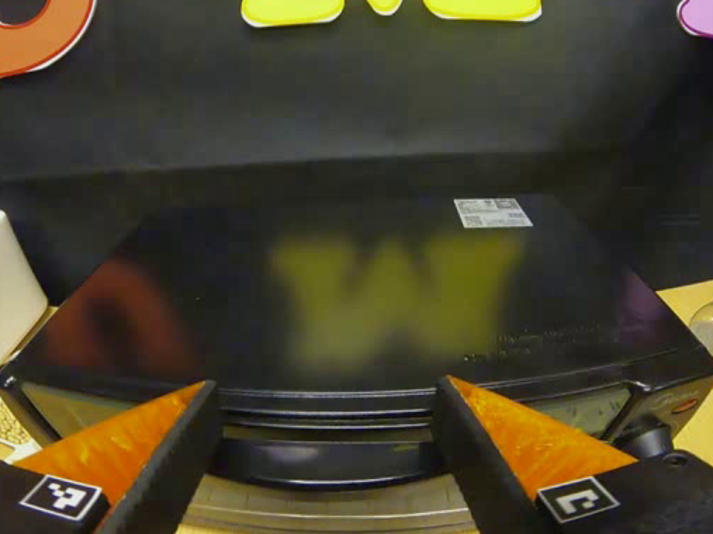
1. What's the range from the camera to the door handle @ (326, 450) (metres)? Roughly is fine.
0.15
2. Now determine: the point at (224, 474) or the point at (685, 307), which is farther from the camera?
point at (685, 307)
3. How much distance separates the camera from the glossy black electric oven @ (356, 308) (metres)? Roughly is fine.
0.20
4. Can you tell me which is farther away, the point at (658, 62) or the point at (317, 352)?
point at (658, 62)
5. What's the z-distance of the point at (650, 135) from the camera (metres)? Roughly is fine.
0.45
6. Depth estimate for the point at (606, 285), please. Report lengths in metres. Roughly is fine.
0.20
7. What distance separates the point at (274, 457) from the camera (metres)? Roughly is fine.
0.14
